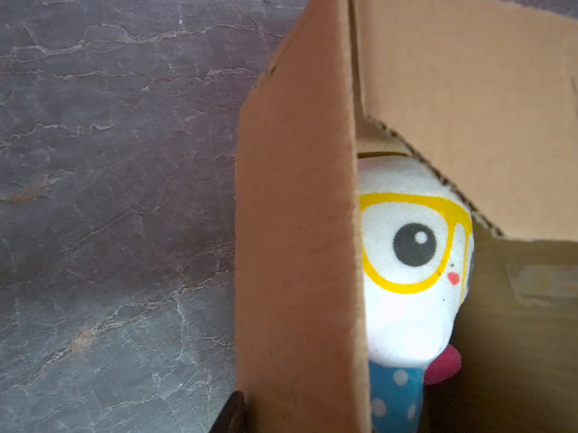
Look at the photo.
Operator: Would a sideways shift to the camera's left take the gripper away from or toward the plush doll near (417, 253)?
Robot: Away from
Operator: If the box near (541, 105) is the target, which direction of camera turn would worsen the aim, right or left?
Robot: Left
